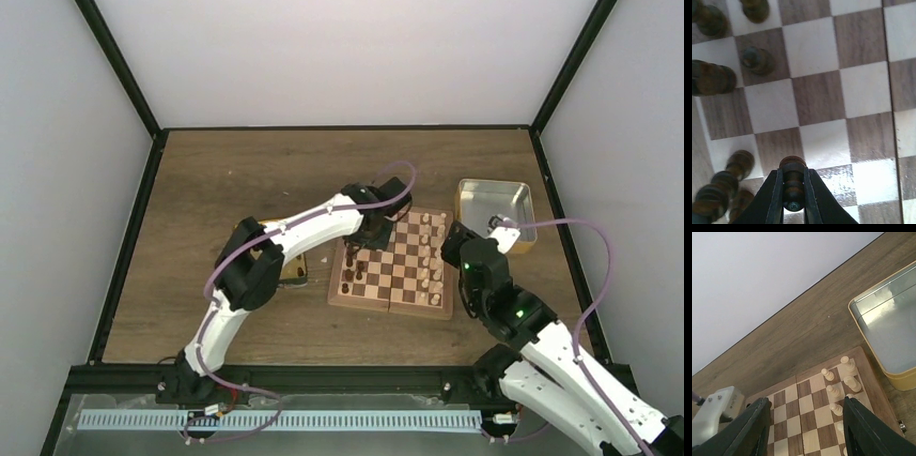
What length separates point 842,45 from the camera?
0.110 metres

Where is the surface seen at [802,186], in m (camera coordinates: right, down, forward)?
(-0.001, 0.034, 0.083)

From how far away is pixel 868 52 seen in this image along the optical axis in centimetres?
11.1

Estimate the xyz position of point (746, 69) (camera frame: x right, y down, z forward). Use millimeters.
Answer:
(-35, -26, 111)

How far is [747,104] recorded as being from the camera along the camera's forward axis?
0.374 ft

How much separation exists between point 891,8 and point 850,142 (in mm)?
83

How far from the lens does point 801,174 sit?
0.293 feet

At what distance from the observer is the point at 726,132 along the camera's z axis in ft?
0.382

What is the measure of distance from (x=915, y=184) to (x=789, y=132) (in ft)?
0.299

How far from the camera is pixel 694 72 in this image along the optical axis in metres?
0.076

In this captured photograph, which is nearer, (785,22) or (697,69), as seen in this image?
(697,69)

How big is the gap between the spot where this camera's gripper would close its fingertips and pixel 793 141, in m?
0.029

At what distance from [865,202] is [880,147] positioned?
0.133ft

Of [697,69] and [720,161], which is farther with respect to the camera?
[720,161]

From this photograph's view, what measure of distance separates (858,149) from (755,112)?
0.231 ft

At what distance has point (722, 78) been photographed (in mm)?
94

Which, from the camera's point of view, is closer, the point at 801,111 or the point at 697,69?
the point at 697,69

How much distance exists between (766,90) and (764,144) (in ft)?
0.115

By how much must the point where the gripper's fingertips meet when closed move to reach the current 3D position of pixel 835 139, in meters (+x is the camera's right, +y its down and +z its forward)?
(0.025, -0.018, 0.024)

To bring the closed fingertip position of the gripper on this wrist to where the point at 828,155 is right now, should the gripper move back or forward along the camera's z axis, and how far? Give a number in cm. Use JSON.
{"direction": "forward", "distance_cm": 2.6}

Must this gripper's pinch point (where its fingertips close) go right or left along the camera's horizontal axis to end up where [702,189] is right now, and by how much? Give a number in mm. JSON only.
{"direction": "left", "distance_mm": 38}

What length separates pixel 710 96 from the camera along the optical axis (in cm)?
11.3

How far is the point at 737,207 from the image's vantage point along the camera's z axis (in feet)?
0.365

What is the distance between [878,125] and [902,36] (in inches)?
2.14

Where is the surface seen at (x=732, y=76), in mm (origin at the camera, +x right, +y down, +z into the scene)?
(-43, -21, 106)
